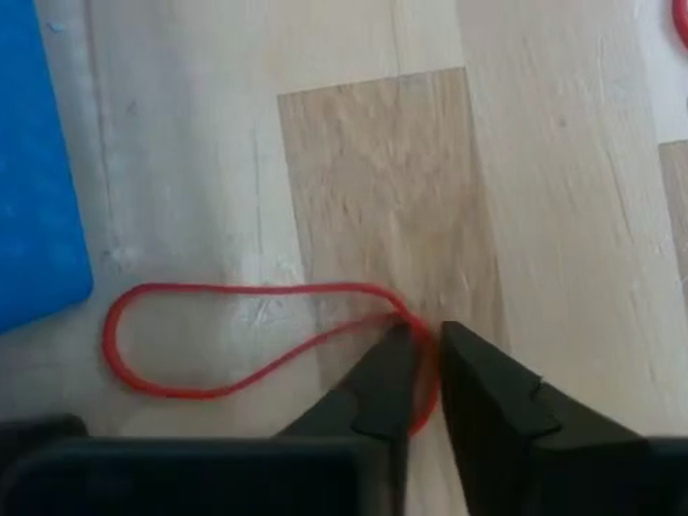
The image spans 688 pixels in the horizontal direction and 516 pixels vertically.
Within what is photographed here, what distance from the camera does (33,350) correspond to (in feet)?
0.38

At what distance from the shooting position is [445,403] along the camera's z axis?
97 mm

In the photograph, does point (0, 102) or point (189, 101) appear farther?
point (189, 101)

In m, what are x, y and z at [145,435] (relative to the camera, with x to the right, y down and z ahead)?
(-0.046, 0.041, 0.112)

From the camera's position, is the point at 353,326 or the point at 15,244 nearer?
the point at 15,244

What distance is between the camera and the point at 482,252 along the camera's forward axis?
4.26 inches

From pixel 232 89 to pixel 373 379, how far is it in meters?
0.08

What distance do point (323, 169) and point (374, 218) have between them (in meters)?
0.02

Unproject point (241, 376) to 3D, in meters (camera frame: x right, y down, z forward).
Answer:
(-0.024, 0.028, 0.111)

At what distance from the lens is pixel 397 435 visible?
0.06 meters

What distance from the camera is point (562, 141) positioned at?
108 mm

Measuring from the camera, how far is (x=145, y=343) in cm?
11.3

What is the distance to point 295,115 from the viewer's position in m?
0.11

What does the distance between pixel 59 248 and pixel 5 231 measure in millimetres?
16

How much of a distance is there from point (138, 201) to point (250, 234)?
0.03 m

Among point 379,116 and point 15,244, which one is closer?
point 15,244

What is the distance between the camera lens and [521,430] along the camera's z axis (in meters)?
0.06

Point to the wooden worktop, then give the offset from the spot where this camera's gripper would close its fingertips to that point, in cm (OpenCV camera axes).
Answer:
(572, 215), offset (3.5, -3.0, -0.1)
